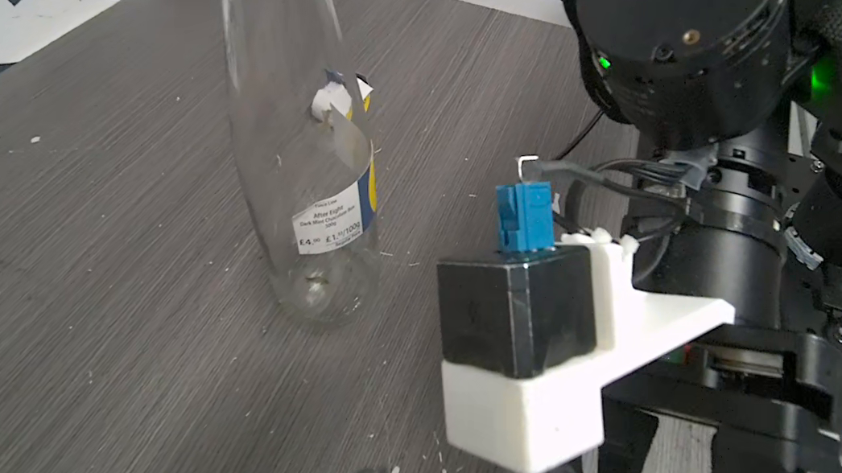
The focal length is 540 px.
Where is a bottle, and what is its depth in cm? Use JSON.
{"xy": [299, 98], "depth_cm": 25.8}
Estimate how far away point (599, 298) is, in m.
0.139
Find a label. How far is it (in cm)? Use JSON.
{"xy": [337, 219], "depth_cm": 30.0}
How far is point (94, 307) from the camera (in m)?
0.371
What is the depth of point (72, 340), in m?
0.354
